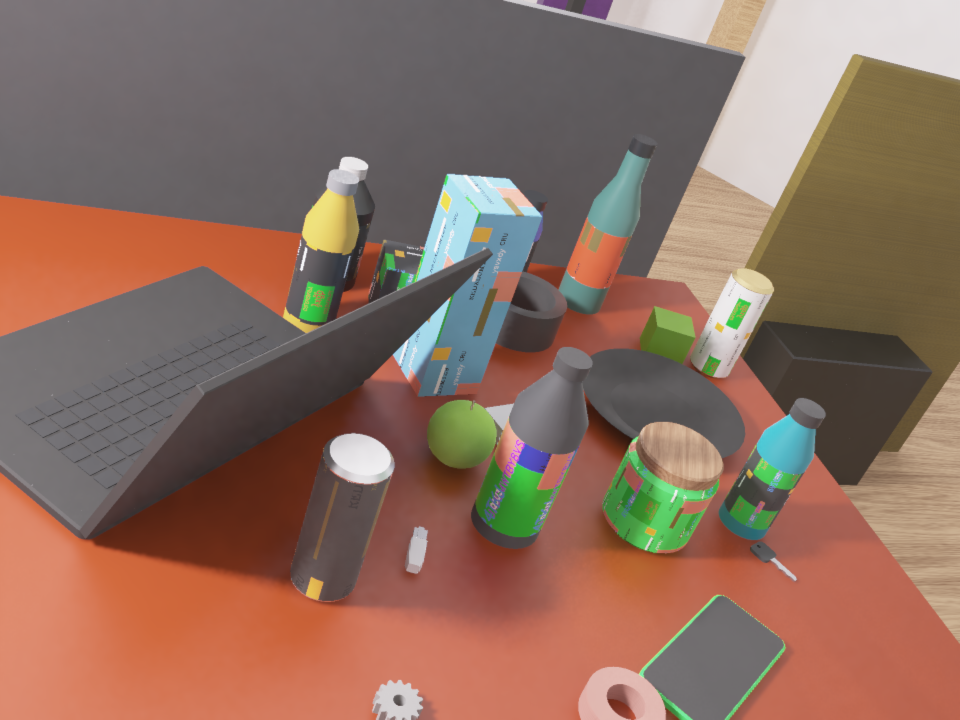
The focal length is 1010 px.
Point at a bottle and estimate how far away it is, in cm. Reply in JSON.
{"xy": [324, 255], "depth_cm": 102.0}
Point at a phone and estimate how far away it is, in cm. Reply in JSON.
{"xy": [713, 662], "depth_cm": 84.9}
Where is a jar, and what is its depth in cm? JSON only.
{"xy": [662, 487], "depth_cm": 90.9}
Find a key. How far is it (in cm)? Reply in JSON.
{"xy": [769, 556], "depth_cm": 99.6}
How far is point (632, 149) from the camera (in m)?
1.19
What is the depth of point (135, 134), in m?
1.23
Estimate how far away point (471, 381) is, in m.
1.06
